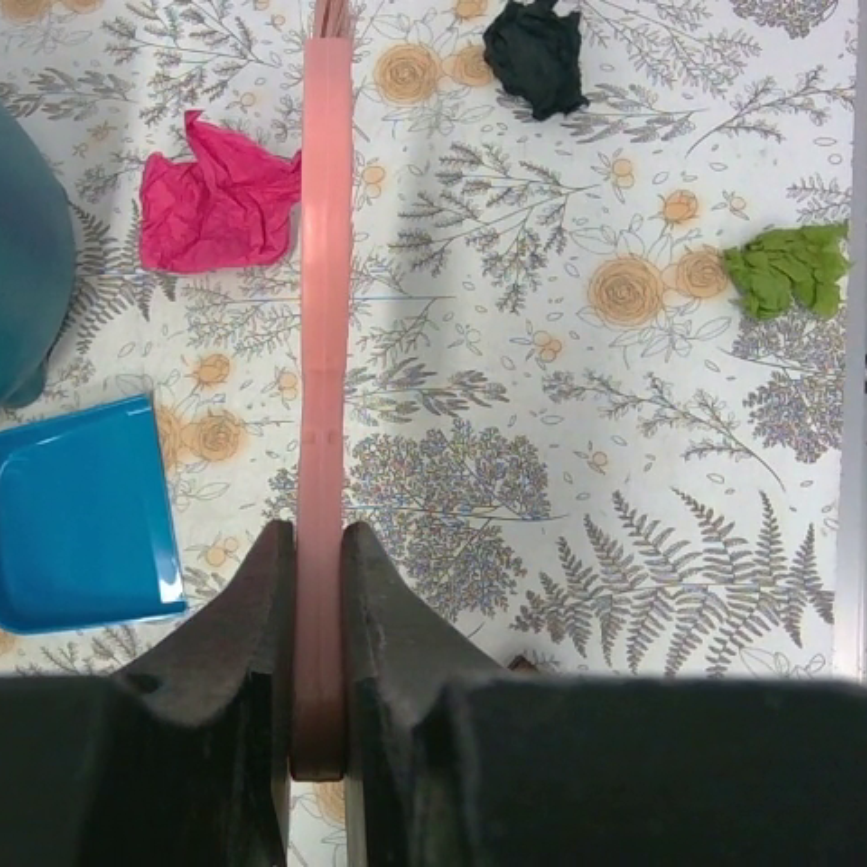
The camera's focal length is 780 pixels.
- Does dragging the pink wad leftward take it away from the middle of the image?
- Yes
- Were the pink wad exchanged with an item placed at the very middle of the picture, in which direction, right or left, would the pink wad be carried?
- Right
